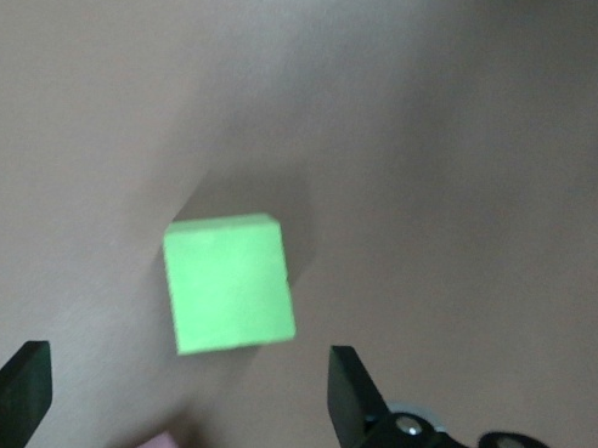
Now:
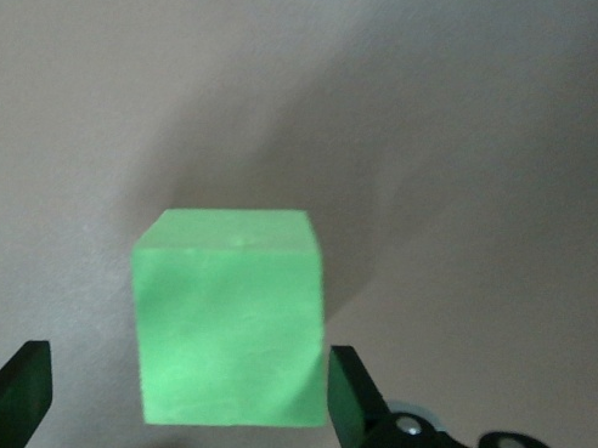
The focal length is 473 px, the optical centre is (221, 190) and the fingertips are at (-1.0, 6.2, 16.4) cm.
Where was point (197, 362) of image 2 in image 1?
[211, 303]
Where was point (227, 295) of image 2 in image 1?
[226, 257]
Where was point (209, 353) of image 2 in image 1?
[218, 297]
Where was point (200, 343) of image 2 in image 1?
[211, 291]
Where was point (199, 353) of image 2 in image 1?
[212, 298]
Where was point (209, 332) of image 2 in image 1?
[217, 282]
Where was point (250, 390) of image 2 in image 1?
[247, 318]
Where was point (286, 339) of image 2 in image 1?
[265, 282]
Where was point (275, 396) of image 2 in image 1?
[262, 320]
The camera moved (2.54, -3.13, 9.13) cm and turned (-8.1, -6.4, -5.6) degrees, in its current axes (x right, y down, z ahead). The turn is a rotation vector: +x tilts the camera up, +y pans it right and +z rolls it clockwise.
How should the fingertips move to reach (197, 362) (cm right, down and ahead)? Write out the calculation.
Match in image 1: (211, 303)
Lens distortion: small
Corrected for the turn = (211, 303) rotated by (8.1, 6.4, 5.6) degrees = (256, 236)
Disparity in y = 236 - 362 = -126 px
Pixels from centre = 236 - 190 = 46 px
Depth = (focal length * move down - pixels from centre * move ahead) / disparity = (473 * (-3.13) - 46 * 9.13) / (-126) = (-1480.49 - 419.98) / (-126) = -1900.47 / (-126) = 15.1 cm
Right of the camera = (x - centre x) * depth / focal length = (197 - 221) * 15.1 / 473 = -0.8 cm
Down from the camera = (y - centre y) * depth / focal length = (362 - 190) * 15.1 / 473 = 5.5 cm
Offset = (right, down, depth) - fingertips = (-0.8, 5.5, 15.1) - (-1.0, 6.2, 16.4) = (0.2, -0.7, -1.3) cm
Would the fingertips close on that exact spot? yes
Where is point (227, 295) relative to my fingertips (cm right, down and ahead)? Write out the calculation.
Match in image 1: (226, 257)
Lens distortion: small
Corrected for the turn = (226, 257) rotated by (8.1, 6.4, 5.6) degrees = (276, 193)
Disparity in y = 193 - 295 = -102 px
Pixels from centre = 193 - 190 = 3 px
Depth = (focal length * move down - pixels from centre * move ahead) / disparity = (473 * (-3.13) - 3 * 9.13) / (-102) = (-1480.49 - 27.39) / (-102) = -1507.88 / (-102) = 14.8 cm
Right of the camera = (x - centre x) * depth / focal length = (227 - 221) * 14.8 / 473 = 0.2 cm
Down from the camera = (y - centre y) * depth / focal length = (295 - 190) * 14.8 / 473 = 3.3 cm
Offset = (right, down, depth) - fingertips = (0.2, 3.3, 14.8) - (-1.0, 6.2, 16.4) = (1.2, -2.9, -1.6) cm
Would the fingertips close on that exact spot? no
